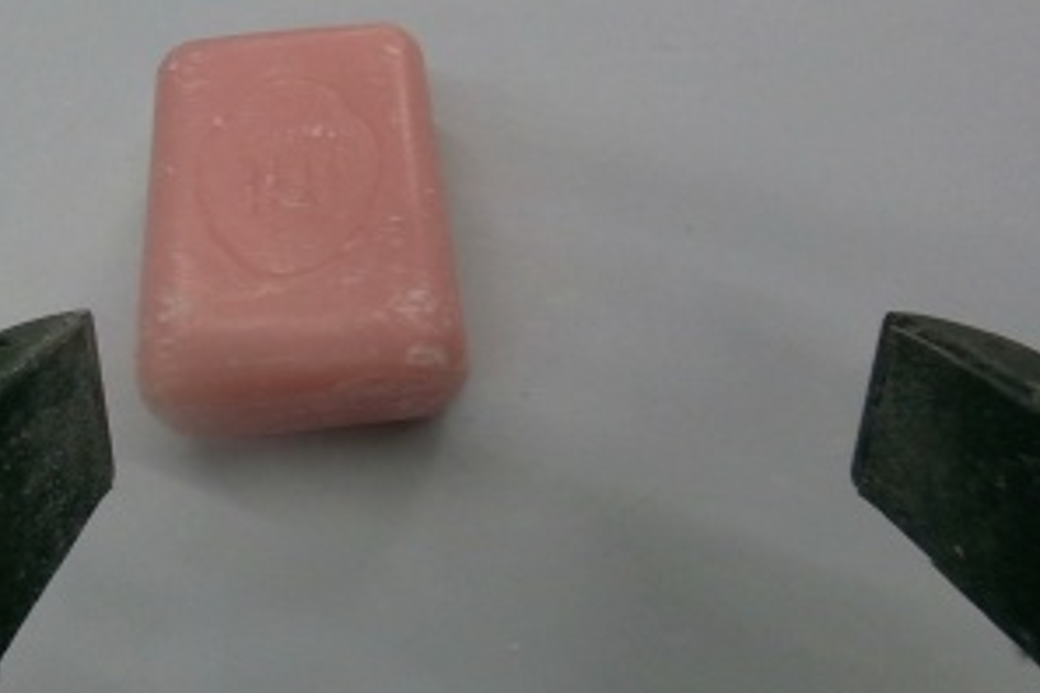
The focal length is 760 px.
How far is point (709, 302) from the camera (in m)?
0.14
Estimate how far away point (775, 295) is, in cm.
14.5
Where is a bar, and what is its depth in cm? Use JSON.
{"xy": [295, 229], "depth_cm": 12.5}
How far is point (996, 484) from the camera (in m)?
0.07
